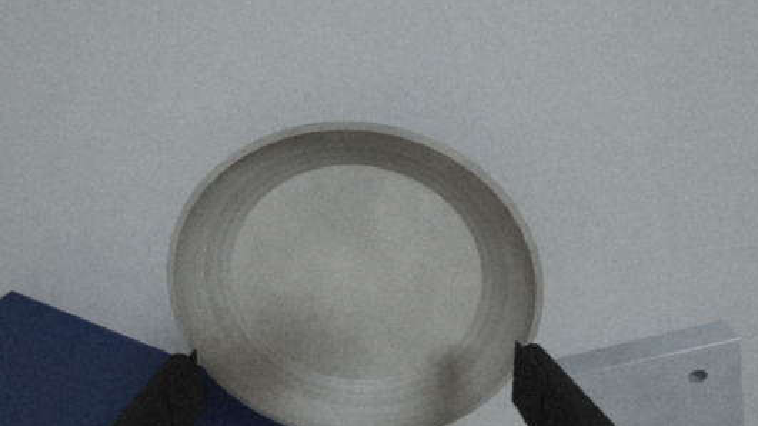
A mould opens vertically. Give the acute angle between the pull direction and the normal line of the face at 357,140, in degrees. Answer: 48
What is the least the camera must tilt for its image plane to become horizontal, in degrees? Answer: 23
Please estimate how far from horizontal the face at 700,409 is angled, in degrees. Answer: 0
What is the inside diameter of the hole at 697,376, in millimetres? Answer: 8
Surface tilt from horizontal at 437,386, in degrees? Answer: 43
